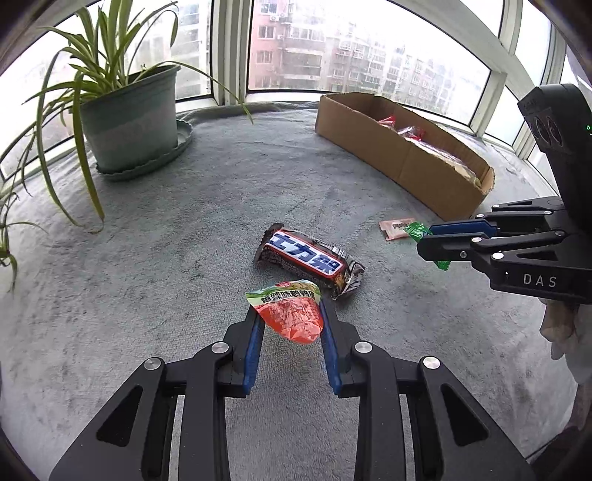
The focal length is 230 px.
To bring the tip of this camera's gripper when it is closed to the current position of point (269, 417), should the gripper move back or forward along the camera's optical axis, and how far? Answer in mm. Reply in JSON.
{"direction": "back", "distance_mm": 26}

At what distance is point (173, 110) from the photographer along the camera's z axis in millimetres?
217

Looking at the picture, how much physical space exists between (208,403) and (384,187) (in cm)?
26.3

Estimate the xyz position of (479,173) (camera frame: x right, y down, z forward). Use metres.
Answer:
(0.307, -0.119, 0.264)

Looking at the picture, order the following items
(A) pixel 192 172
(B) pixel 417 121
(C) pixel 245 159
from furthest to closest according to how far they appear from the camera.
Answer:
(B) pixel 417 121
(C) pixel 245 159
(A) pixel 192 172

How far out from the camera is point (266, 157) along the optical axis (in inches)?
10.15

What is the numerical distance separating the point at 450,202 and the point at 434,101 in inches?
21.47

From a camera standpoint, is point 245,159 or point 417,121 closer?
point 245,159

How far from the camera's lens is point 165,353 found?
0.12 metres

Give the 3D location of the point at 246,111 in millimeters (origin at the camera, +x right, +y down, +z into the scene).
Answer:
(-77, -232, 337)

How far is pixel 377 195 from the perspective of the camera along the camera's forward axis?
23.5cm

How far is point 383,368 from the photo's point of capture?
6.5 cm

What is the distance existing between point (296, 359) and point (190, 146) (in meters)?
0.28

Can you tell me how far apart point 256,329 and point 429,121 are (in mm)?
412

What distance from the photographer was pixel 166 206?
19.4cm

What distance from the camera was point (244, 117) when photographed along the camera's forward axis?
33.3cm

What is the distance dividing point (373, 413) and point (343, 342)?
0.119 ft

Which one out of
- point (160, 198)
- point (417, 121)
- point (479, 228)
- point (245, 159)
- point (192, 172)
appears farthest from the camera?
point (417, 121)

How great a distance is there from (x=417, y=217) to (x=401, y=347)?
14.8 centimetres

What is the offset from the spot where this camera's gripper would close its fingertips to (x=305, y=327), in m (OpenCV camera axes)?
(0.006, 0.000, -0.036)

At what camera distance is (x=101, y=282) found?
138 millimetres

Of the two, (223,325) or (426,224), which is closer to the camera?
(223,325)

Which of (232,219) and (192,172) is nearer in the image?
(232,219)

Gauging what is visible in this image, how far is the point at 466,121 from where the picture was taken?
1.880 feet

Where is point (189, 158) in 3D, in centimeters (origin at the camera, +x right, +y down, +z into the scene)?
(-12.6, -10.8, 24.6)

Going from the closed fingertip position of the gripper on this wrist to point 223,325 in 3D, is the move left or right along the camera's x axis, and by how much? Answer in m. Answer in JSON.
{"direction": "left", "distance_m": 0.044}

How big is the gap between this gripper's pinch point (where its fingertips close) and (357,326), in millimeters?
52
